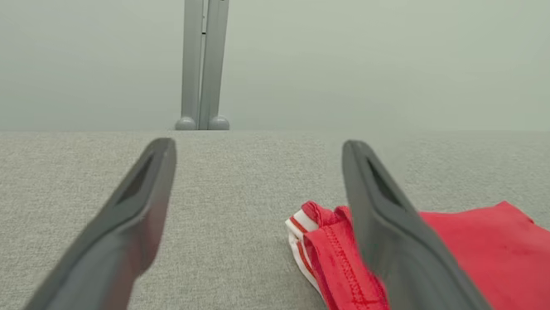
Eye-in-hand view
Give me the depth of pixel (426, 43). Answer in a sentence.

The depth is 87 cm.

Of the two, pixel (120, 90) and pixel (515, 45), which is closest to the camera? Answer in a sentence.

That's pixel (120, 90).

What depth would a depth sensor at the camera report for pixel (534, 194)? Tell me briefly.

Close to 44 cm.

Which one is closer up, pixel (110, 38) or pixel (541, 85)? Answer in a sentence.

Pixel (110, 38) is closer.

So how far away from us is pixel (391, 7) in this picture? Tell me briefly.

Approximately 80 cm.

what's the real distance pixel (541, 85) to pixel (534, 194)
Tell me briefly.

Close to 75 cm.

Let me check the distance from pixel (426, 43) to pixel (391, 7). Tell me briefly.

About 13 cm apart.

